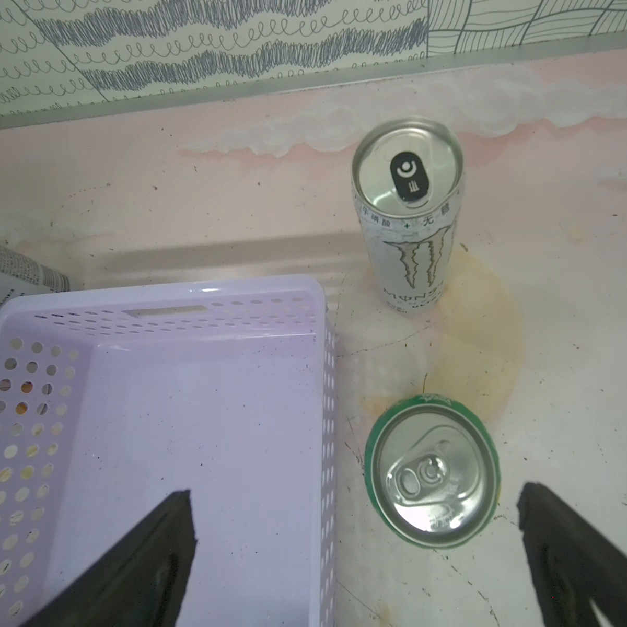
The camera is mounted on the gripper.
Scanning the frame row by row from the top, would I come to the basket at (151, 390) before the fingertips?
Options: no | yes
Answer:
yes
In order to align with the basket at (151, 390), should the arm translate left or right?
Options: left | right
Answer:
left
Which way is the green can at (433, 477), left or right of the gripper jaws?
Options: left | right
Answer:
right
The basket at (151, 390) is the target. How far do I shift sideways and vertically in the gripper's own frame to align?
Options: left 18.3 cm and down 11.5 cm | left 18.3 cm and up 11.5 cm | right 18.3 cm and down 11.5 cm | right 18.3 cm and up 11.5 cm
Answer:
left 18.3 cm and down 11.5 cm
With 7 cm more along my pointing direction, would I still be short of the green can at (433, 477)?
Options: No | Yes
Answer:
No
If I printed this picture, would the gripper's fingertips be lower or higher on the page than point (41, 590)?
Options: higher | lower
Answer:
higher
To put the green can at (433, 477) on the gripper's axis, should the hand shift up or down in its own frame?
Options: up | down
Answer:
down
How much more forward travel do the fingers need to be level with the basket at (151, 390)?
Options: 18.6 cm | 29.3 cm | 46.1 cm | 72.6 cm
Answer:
18.6 cm
